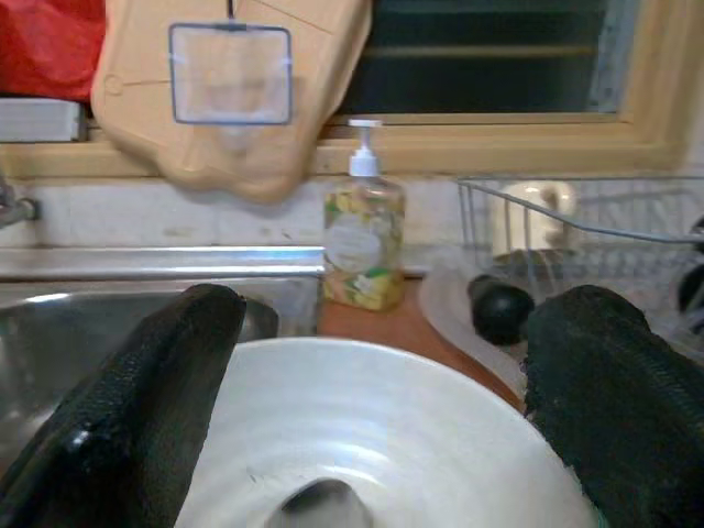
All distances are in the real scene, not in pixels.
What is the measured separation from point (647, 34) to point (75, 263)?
74.1 centimetres

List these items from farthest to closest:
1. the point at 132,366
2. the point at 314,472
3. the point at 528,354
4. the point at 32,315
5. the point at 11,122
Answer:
the point at 11,122
the point at 32,315
the point at 314,472
the point at 528,354
the point at 132,366

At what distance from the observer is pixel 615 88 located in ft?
1.837

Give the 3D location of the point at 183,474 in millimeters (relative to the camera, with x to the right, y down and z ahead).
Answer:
(-29, 37, 76)

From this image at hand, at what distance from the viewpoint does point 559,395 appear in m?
0.083

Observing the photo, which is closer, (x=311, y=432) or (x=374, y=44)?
(x=311, y=432)

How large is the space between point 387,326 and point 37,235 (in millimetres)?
464

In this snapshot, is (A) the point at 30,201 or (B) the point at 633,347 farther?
(A) the point at 30,201

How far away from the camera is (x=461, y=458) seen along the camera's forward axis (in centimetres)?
17.2

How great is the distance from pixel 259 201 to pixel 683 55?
1.676 feet

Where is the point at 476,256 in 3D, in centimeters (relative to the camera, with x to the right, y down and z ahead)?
(14.3, -0.3, 50.2)

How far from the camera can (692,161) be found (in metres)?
0.523

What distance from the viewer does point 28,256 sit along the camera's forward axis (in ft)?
1.789

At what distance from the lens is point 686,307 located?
0.327 metres

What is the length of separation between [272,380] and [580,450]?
15.6 cm

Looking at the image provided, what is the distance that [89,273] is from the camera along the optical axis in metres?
0.523

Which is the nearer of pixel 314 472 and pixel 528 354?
pixel 528 354

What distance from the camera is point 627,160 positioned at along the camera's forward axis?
0.526 meters

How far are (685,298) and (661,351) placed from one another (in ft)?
1.092

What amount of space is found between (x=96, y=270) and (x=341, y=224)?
31.4 centimetres

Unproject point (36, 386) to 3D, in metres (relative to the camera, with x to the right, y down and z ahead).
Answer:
(-0.336, 0.136, 0.474)

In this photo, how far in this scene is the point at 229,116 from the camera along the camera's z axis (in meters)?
0.467

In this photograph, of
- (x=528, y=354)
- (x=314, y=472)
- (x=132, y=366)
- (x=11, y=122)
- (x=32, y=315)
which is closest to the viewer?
(x=132, y=366)
